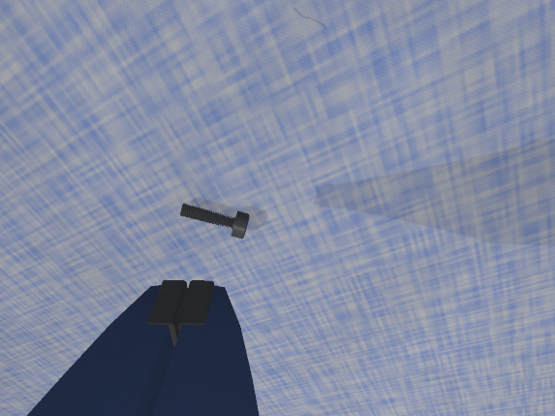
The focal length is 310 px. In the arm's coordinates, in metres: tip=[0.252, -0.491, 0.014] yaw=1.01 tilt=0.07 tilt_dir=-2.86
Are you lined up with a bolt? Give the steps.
Bolt: pixel (212, 217)
Spot straight below the gripper: (223, 201)
Error right in the picture ≈ -0.004 m
Error up in the picture ≈ -0.004 m
Picture right, in the arm's axes = (cos(yaw), sin(yaw)) = (cos(1.01), sin(1.01)) = (0.532, 0.847)
Picture up, in the arm's axes = (-sin(yaw), cos(yaw)) = (-0.847, 0.532)
Move = error right × picture right + error up × picture up = -0.004 × (0.532, 0.847) + (-0.004) × (-0.847, 0.532) = (0.001, -0.006) m
New position = tip + move = (0.252, -0.491) + (0.001, -0.006) = (0.253, -0.497) m
Distance to move = √(0.001² + (-0.006)²) = 0.006 m
Lined up (within 0.02 m)? 0.006 < 0.02, so yes
